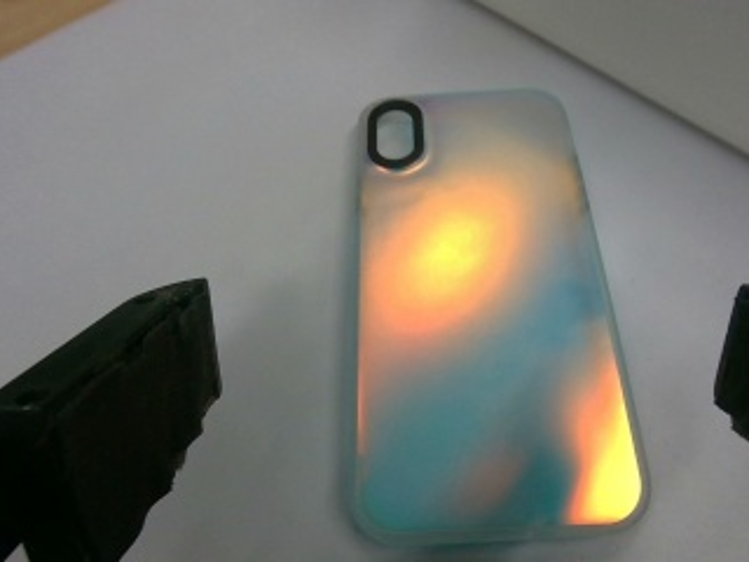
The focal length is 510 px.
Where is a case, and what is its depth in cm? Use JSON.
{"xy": [497, 443], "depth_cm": 13.7}
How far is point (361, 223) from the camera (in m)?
0.170
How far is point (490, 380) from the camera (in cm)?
14.5
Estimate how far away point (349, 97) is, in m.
0.198
